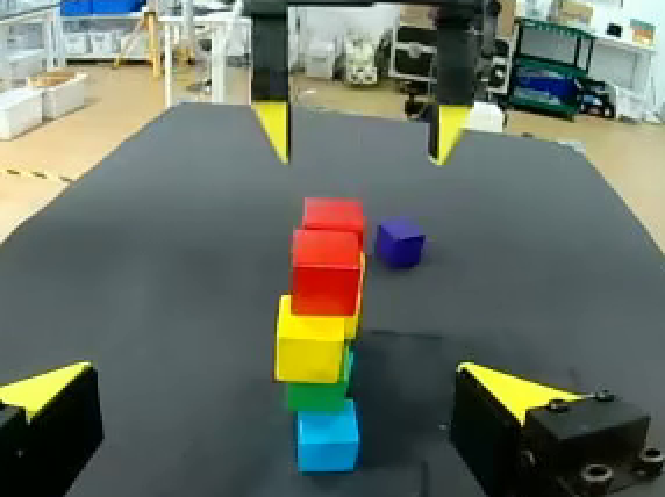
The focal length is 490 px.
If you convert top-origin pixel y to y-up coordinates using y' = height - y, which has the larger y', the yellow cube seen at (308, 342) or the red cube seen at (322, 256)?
the red cube
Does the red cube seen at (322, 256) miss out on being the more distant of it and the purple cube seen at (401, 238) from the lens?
yes
